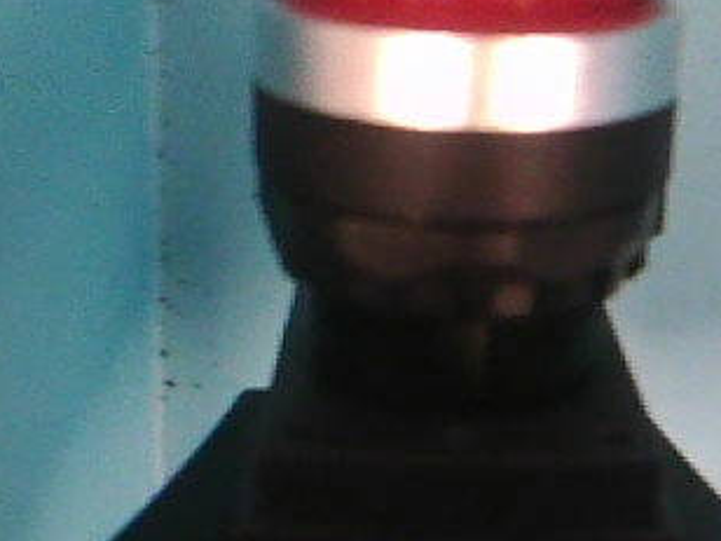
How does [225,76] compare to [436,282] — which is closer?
[436,282]

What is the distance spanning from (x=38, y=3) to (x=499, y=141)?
0.084 metres

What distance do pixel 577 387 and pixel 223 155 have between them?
0.305 ft

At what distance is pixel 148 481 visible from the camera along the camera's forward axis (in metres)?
0.178

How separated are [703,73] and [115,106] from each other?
8.3cm

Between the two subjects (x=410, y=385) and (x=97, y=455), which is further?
(x=97, y=455)

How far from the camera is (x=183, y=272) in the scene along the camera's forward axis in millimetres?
174

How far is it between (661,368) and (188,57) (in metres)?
0.083

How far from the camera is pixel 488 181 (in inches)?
3.01

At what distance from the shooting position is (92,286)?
6.22 inches

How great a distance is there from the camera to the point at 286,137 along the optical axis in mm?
81

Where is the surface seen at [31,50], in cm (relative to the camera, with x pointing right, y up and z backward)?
(-3.9, 2.6, -13.9)

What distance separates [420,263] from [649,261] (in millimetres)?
95

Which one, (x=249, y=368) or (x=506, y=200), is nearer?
(x=506, y=200)

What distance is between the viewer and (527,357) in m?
0.085

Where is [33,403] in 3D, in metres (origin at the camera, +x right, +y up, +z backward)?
(-0.039, -0.016, -0.144)

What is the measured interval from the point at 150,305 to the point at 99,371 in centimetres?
1.7

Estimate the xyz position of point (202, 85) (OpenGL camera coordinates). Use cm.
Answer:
(-2.3, 2.7, -17.0)

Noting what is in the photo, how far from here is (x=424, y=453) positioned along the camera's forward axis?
82mm

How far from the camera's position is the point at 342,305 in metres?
0.086

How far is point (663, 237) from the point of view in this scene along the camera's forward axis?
0.543 ft
